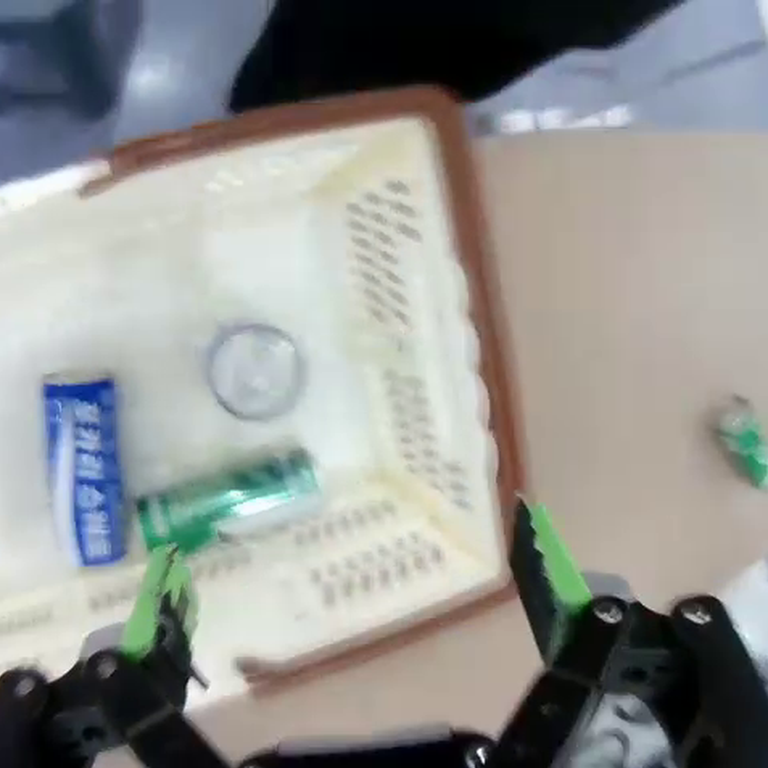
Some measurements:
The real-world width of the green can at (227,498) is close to 4.6 cm.
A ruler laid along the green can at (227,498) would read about 12.7 cm.
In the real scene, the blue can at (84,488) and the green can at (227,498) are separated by 9.9 cm, point to point.
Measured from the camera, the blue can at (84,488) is 36.7 cm away.
